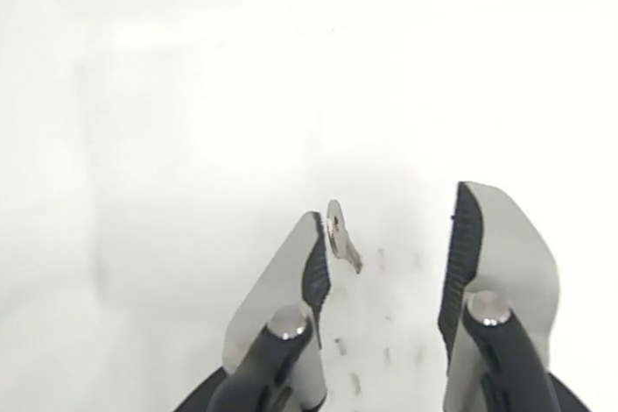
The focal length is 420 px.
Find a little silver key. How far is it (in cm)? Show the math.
Position in the image: (341, 239)
Opposite edges: (327, 206), (351, 267)
Span in pixels = √((351 - 327)² + (267 - 206)²) = 66 px
Real span ≈ 2.3 cm
Depth = focal length × real span / span in pixels = 420 × 2.3 / 66 = 14.6 cm
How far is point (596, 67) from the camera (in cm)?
17.6
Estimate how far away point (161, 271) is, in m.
0.141
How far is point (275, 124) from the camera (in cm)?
14.9
